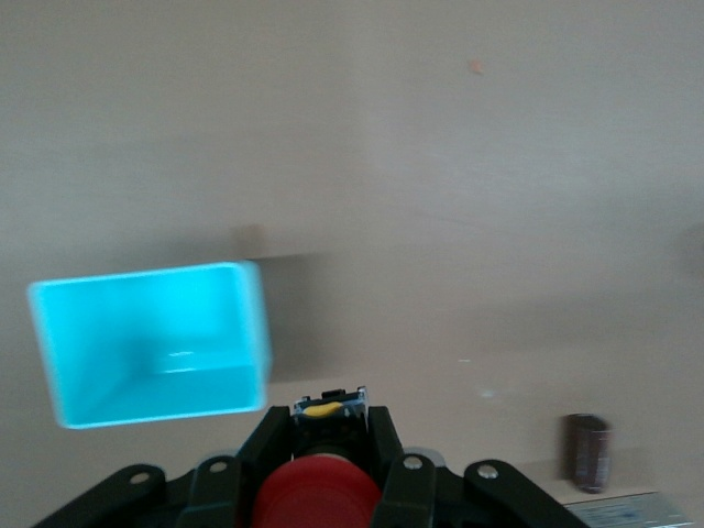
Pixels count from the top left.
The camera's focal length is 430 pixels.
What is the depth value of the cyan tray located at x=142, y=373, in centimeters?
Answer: 37.0
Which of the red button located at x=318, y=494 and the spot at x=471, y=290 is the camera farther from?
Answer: spot at x=471, y=290
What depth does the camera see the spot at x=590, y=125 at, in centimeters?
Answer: 34.5
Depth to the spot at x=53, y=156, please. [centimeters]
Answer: 34.0
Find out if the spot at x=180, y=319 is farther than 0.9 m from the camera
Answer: no
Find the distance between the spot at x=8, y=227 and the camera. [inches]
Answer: 13.7
